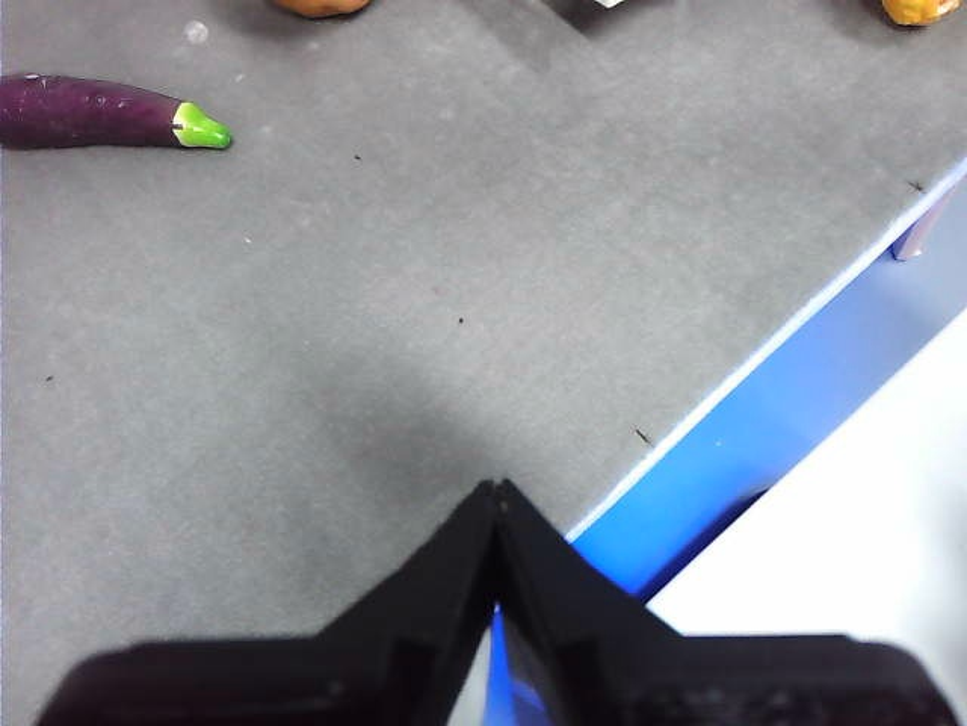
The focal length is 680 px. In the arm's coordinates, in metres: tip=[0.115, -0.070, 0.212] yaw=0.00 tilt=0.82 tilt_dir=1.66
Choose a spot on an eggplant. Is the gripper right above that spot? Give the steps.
Eggplant: at (49, 112)
Spot straight below the gripper: (545, 632)
Error right in the image: about -0.287 m
Error up in the image: about 0.296 m
Image right, in the arm's axes = (cos(yaw), sin(yaw)) = (cos(0.00), sin(0.00)) = (1.000, 0.000)
Image up, in the arm's axes = (-sin(yaw), cos(yaw)) = (0.000, 1.000)
Move = error right * image right + error up * image up = -0.287 * (1.000, 0.000) + 0.296 * (0.000, 1.000) = (-0.287, 0.296) m
New position = tip + move = (0.115, -0.070) + (-0.287, 0.296) = (-0.172, 0.226) m
Length of the move = sqrt((-0.287)^2 + 0.296^2) = 0.412 m
Lined up (within 0.02 m)? 0.412 >= 0.02, so no
